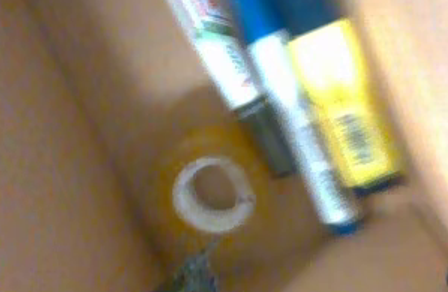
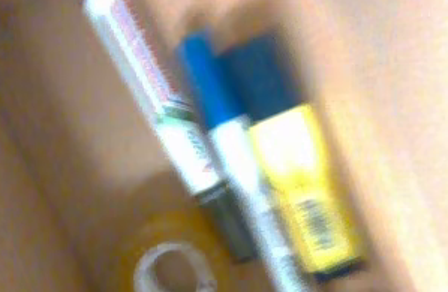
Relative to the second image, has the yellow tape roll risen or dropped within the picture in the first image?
risen
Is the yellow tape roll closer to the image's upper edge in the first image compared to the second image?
yes
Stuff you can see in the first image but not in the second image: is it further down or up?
down
